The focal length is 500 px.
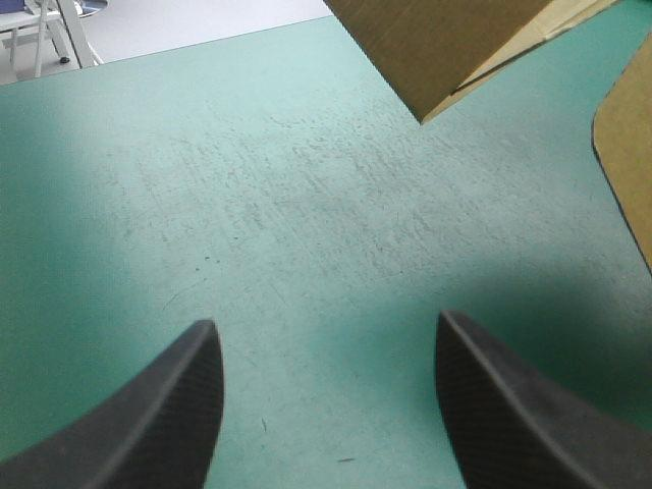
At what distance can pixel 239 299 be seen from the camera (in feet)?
1.218

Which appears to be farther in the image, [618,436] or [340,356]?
[340,356]

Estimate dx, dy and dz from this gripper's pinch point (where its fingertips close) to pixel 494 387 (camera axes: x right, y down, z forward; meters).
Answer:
(0.027, -0.004, -0.036)

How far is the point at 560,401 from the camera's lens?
7.8cm

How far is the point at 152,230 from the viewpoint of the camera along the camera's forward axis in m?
0.432

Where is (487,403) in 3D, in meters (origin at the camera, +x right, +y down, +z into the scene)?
(0.028, 0.032, 0.087)

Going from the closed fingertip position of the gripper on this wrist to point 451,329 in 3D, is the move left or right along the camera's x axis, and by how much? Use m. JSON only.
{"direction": "right", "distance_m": 0.025}

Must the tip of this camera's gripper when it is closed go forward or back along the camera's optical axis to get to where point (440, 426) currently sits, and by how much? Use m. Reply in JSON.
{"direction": "forward", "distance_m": 0.175}

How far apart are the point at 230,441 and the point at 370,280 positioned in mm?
150

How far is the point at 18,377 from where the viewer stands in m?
0.328

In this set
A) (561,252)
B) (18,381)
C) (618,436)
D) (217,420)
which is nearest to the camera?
(618,436)

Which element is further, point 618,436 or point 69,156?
point 69,156

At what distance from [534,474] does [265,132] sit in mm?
506

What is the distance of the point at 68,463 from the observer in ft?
0.214

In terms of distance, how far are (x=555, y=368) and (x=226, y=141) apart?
0.376 m

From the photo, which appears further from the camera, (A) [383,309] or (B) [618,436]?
(A) [383,309]

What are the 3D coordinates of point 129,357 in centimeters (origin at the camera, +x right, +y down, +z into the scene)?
(-12.8, 9.1, 33.7)

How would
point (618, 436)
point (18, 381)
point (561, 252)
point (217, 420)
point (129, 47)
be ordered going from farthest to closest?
point (129, 47) → point (561, 252) → point (18, 381) → point (217, 420) → point (618, 436)

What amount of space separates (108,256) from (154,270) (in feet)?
0.146

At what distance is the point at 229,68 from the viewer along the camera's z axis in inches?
26.63

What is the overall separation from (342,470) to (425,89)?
0.711ft

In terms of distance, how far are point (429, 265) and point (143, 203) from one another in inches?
10.27

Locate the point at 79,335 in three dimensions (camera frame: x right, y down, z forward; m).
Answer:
(-0.167, 0.080, 0.351)

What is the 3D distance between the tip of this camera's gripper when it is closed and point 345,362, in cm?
21.8

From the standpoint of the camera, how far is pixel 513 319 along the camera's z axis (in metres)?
0.351

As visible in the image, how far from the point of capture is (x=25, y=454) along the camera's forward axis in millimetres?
68

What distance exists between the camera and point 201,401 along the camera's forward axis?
101 millimetres
